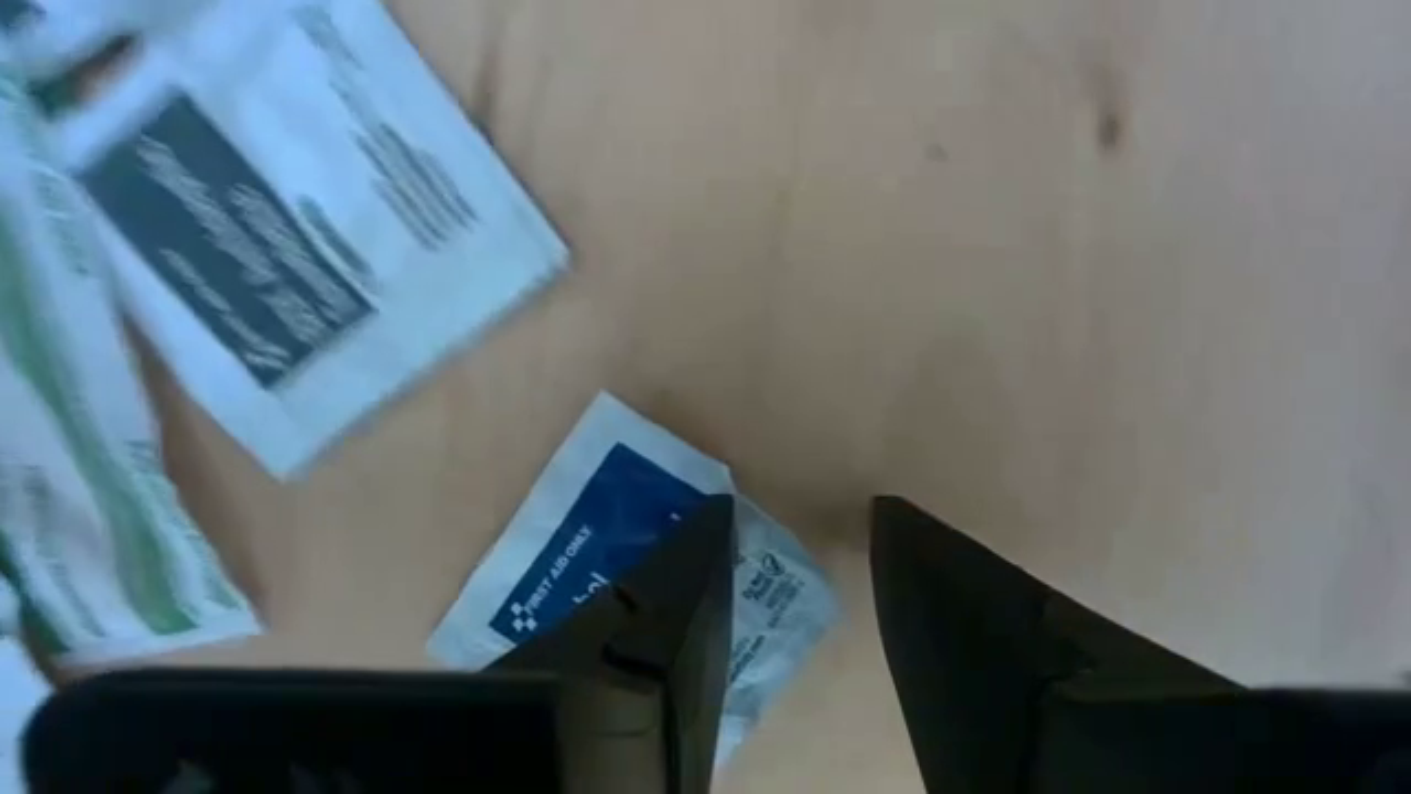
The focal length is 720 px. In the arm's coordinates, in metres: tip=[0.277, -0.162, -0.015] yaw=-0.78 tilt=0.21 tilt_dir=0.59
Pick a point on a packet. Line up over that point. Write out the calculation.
Packet: pixel (625, 484)
Going straight down, the gripper lands at: (777, 530)
Offset right in the image ≈ -0.023 m
Offset up in the image ≈ 0.010 m
Image right, in the arm's axes = (cos(yaw), sin(yaw)) = (cos(-0.78), sin(-0.78)) = (0.711, -0.703)
Image up, in the arm's axes = (-sin(yaw), cos(yaw)) = (0.703, 0.711)
Move = offset right × image right + offset up × image up = -0.023 × (0.711, -0.703) + 0.010 × (0.703, 0.711) = (-0.009, 0.023) m
Target = tip + move = (0.277, -0.162) + (-0.009, 0.023) = (0.268, -0.139) m
Distance to move = √((-0.009)² + 0.023²) = 0.025 m
Already lined up (within 0.02 m)? 0.025 ≥ 0.02, so no
